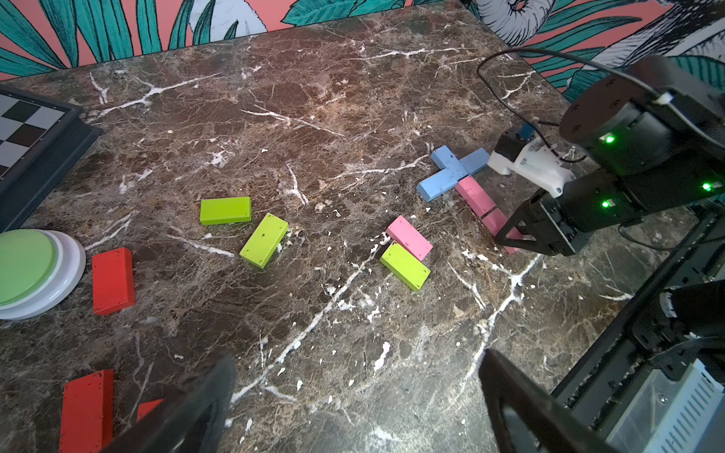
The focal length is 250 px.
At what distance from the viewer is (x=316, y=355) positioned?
0.282m

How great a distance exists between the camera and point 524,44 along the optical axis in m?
0.659

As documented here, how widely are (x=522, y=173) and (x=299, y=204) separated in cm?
28.7

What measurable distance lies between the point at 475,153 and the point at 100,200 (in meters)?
0.542

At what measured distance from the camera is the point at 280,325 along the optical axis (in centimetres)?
28.8

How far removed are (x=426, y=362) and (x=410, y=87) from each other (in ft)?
1.479

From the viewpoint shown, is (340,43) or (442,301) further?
(340,43)

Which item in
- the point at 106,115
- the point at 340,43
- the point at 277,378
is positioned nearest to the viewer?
the point at 277,378

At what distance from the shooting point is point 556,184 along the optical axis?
281 millimetres

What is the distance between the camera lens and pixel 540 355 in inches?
12.58

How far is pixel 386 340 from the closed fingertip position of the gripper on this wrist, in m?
0.223

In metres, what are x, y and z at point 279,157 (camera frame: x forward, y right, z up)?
(0.384, -0.116, 0.088)

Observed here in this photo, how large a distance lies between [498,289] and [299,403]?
0.283 m

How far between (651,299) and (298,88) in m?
0.631

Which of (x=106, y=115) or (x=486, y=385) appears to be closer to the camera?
(x=486, y=385)

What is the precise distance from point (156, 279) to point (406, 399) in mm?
308

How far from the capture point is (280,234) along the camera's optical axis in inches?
12.60

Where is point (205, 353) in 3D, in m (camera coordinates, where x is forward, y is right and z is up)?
(0.266, -0.158, -0.132)

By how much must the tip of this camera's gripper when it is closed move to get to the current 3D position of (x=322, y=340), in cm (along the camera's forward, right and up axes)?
(19.4, -3.9, -7.8)

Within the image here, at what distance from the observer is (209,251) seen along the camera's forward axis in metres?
0.311

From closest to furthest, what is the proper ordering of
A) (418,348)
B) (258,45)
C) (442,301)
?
(418,348) → (442,301) → (258,45)

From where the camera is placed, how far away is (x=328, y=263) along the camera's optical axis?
0.328m

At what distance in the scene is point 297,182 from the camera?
0.371 metres

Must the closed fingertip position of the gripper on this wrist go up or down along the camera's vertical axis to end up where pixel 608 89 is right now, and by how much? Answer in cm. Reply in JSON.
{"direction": "up", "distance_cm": 14.6}

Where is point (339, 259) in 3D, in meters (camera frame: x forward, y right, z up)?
(0.332, -0.022, -0.049)

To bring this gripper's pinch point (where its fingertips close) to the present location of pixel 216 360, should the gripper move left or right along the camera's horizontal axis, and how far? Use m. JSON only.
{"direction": "left", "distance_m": 0.048}

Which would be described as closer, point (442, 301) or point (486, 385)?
point (486, 385)
